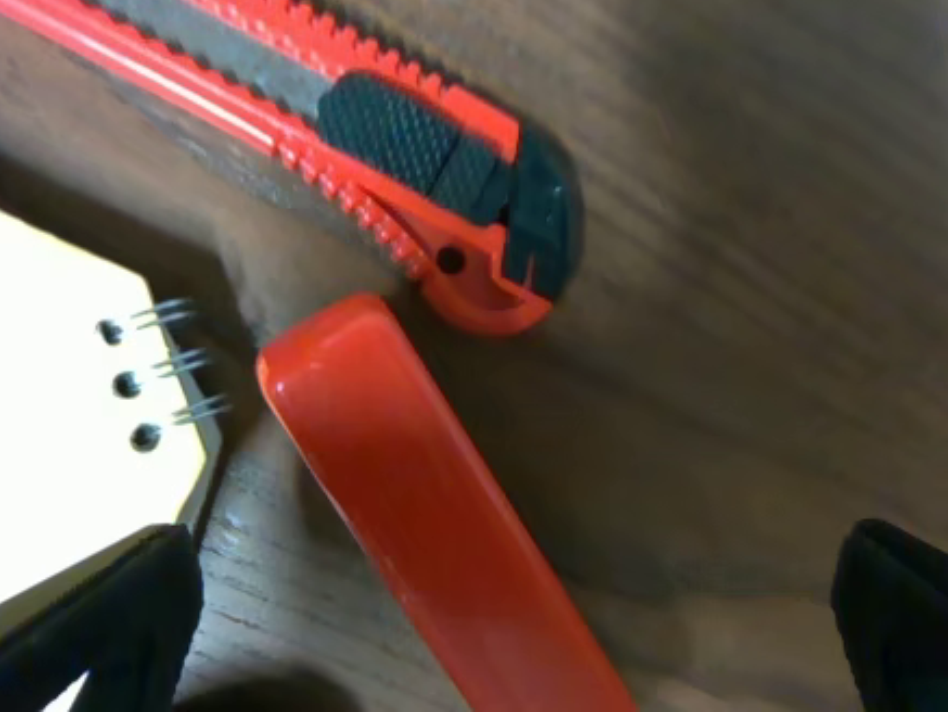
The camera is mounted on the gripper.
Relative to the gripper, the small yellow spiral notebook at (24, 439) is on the left.
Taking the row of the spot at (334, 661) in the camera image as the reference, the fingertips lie above it.
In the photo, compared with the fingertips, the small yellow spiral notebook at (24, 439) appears higher.
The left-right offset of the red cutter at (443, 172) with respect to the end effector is 12 millimeters left.
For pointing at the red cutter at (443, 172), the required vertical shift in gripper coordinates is up.
